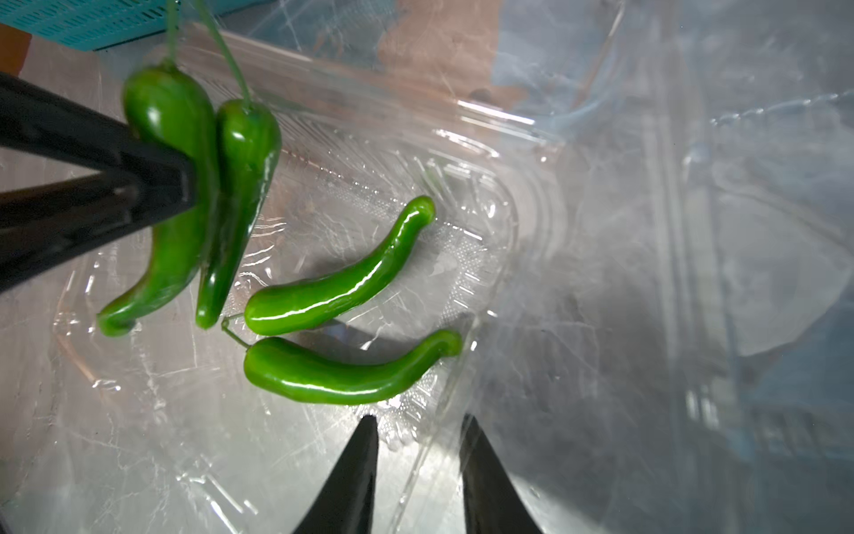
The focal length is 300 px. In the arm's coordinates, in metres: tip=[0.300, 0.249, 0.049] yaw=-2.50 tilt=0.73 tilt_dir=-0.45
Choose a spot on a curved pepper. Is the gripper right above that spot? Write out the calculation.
Curved pepper: pixel (283, 368)
Going straight down, the gripper lands at: (452, 401)
Error right in the picture ~ -0.078 m
Error up in the picture ~ 0.009 m
Picture right, in the arm's axes = (cos(yaw), sin(yaw)) = (cos(-2.50), sin(-2.50)) = (-0.801, -0.598)
Picture up, in the arm's axes = (-sin(yaw), cos(yaw)) = (0.598, -0.801)
Move = error right * picture right + error up * picture up = -0.078 * (-0.801, -0.598) + 0.009 * (0.598, -0.801) = (0.068, 0.039) m
New position = tip + move = (0.300, 0.249) + (0.068, 0.039) = (0.368, 0.288) m
Distance to move = sqrt(0.068**2 + 0.039**2) = 0.078 m
Lined up (within 0.02 m)? 0.078 >= 0.02, so no
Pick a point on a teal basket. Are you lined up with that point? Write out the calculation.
Teal basket: pixel (87, 25)
Going straight down, the gripper lands at: (452, 401)
Error right in the picture ~ -0.305 m
Error up in the picture ~ 0.257 m
Picture right, in the arm's axes = (cos(yaw), sin(yaw)) = (cos(-2.50), sin(-2.50)) = (-0.801, -0.598)
Picture up, in the arm's axes = (-sin(yaw), cos(yaw)) = (0.598, -0.801)
Move = error right * picture right + error up * picture up = -0.305 * (-0.801, -0.598) + 0.257 * (0.598, -0.801) = (0.398, -0.023) m
New position = tip + move = (0.300, 0.249) + (0.398, -0.023) = (0.698, 0.226) m
Distance to move = sqrt(0.398**2 + (-0.023)**2) = 0.399 m
Lined up (within 0.02 m)? 0.399 >= 0.02, so no
